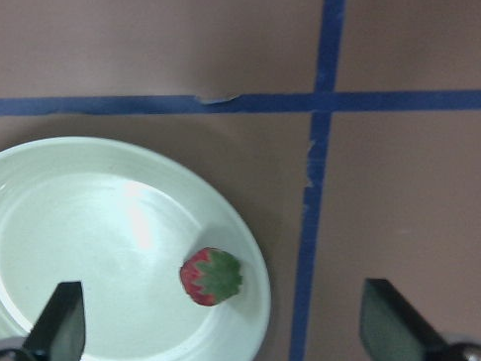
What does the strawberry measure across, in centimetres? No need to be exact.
3 centimeters
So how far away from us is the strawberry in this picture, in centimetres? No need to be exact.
25 centimeters
